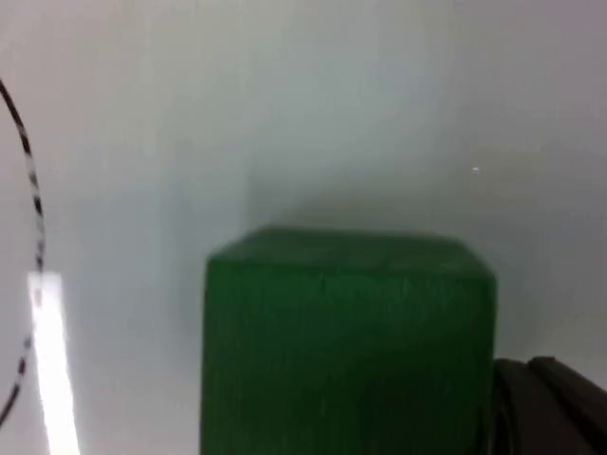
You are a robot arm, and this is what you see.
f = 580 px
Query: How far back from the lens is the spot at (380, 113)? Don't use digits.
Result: fourteen centimetres
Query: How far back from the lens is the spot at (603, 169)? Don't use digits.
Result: fourteen centimetres
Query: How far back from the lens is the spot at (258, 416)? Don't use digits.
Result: ten centimetres
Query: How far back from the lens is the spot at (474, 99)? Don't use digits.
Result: fourteen centimetres
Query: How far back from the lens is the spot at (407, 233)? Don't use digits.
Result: fourteen centimetres
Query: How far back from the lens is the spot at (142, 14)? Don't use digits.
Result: fifteen centimetres
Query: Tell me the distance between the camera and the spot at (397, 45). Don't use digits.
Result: fourteen centimetres
